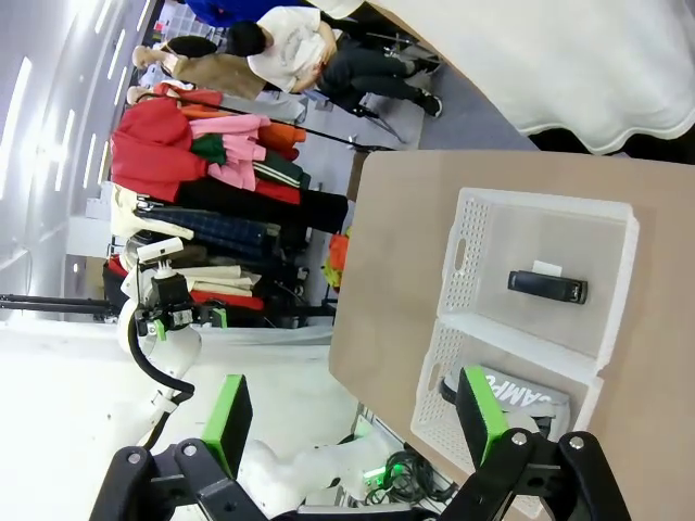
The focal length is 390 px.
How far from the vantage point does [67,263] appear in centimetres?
476.2

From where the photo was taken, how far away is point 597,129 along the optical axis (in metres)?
0.480

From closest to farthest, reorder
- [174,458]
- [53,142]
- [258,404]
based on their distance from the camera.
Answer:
[174,458], [258,404], [53,142]

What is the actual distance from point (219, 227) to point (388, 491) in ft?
4.434

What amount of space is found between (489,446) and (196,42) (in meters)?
3.297

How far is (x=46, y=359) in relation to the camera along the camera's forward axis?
51.48 inches

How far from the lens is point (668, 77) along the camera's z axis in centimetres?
35.1

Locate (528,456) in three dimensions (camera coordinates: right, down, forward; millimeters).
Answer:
(44, 47, 84)

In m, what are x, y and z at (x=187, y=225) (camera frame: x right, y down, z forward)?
(-0.755, -0.199, 1.689)

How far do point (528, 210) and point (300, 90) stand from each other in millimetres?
1740

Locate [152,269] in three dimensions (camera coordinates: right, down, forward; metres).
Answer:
(-0.337, 0.002, 0.606)

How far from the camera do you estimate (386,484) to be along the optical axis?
0.917 meters

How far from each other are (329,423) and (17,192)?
11.041 feet

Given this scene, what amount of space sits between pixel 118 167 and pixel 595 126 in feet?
5.872

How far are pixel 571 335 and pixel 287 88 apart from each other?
6.317ft

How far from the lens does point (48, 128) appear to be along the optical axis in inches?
122.88

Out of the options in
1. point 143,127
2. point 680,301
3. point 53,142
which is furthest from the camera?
point 53,142

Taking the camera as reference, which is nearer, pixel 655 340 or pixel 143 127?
pixel 655 340

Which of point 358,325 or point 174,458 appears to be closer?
point 174,458

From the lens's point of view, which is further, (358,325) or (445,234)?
(358,325)

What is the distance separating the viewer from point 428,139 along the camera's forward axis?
2.017m

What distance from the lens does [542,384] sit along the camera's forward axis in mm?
520

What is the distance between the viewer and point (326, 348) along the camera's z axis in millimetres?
2281
